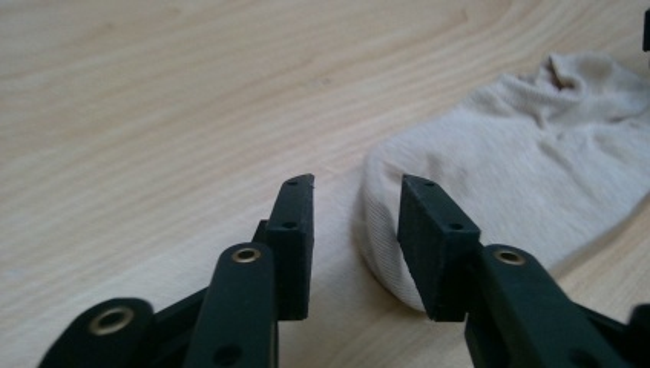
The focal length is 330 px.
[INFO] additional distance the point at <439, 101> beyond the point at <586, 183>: 41 mm
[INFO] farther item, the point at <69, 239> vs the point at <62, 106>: the point at <62, 106>
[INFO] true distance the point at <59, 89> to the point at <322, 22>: 161 mm
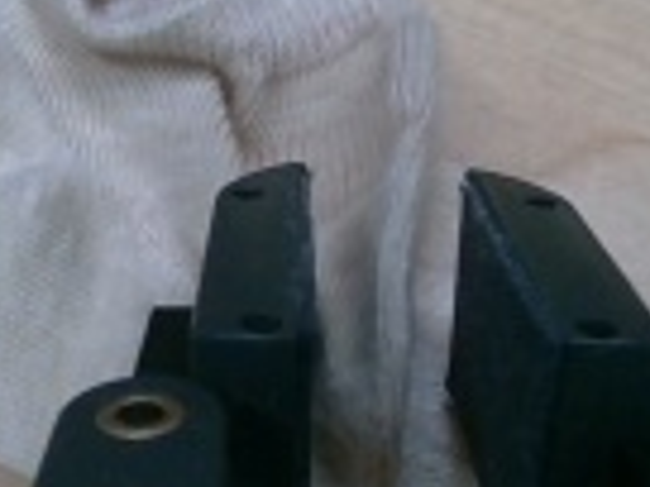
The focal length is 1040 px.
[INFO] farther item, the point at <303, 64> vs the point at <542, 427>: the point at <303, 64>
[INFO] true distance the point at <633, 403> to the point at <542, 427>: 6 mm
